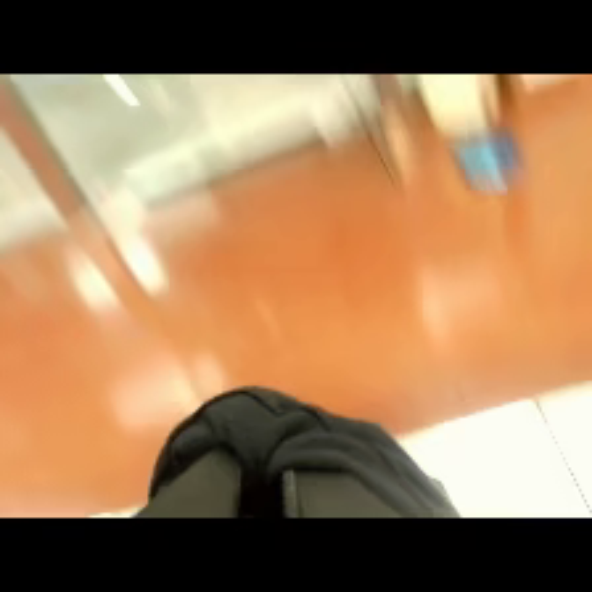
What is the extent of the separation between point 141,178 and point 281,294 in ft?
0.664

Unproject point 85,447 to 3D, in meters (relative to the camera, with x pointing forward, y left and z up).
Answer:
(0.774, 0.219, -0.152)

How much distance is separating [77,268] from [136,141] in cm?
16.9

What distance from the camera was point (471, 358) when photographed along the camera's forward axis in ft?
2.227

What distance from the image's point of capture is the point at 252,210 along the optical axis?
674 millimetres

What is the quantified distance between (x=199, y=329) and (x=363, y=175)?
0.255 m

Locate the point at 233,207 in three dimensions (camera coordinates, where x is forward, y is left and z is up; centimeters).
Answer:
(67.5, 2.6, 13.6)

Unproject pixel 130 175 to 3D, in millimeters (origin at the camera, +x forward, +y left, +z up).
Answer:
(667, 139, 169)

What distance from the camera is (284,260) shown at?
683 millimetres

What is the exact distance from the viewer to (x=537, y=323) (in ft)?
2.182

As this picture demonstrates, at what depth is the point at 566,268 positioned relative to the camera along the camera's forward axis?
0.650 metres

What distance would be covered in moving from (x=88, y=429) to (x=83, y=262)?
0.213m

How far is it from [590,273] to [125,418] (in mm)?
558

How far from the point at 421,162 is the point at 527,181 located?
0.110 m

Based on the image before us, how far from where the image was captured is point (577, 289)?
654mm

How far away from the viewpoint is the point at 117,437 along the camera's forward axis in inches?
30.03

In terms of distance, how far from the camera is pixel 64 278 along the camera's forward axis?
724 millimetres

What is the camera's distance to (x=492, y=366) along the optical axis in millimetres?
677
